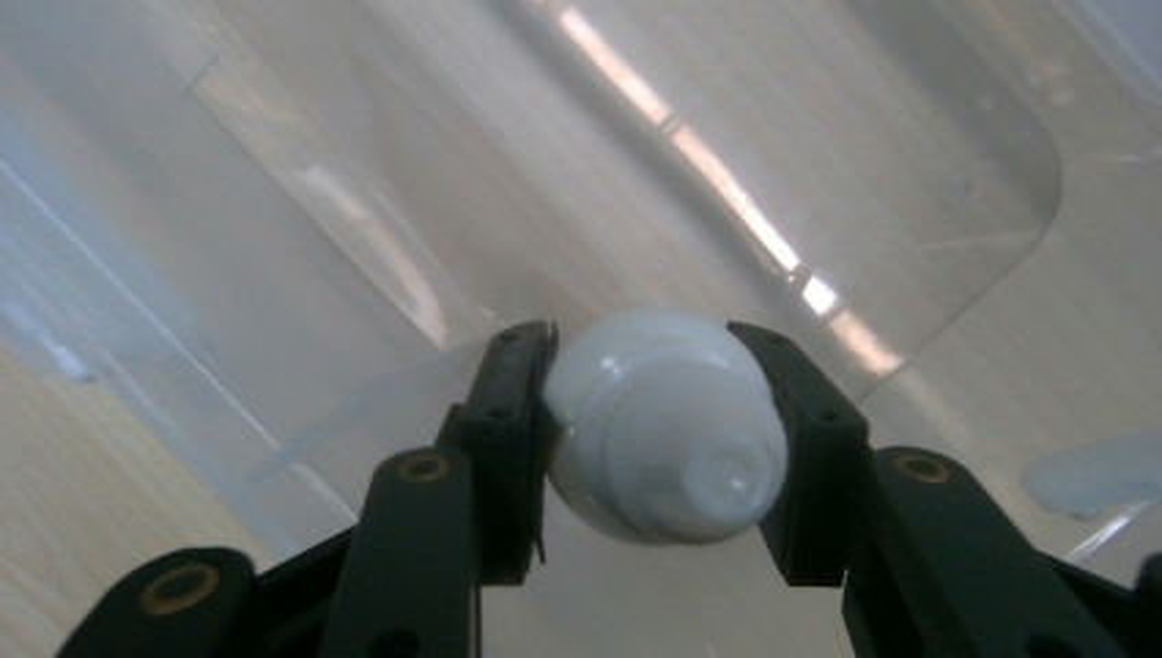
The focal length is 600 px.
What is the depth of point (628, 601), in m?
0.195
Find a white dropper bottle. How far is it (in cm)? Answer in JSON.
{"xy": [667, 459], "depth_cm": 7.0}
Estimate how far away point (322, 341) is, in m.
0.192
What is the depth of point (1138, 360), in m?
0.177
